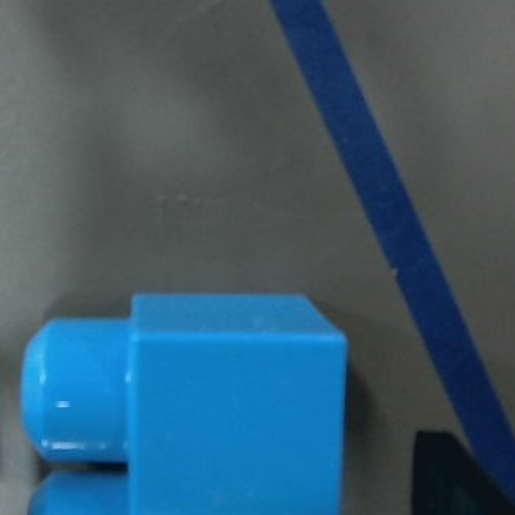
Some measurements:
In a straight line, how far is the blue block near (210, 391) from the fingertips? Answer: Estimated at 4.5cm.
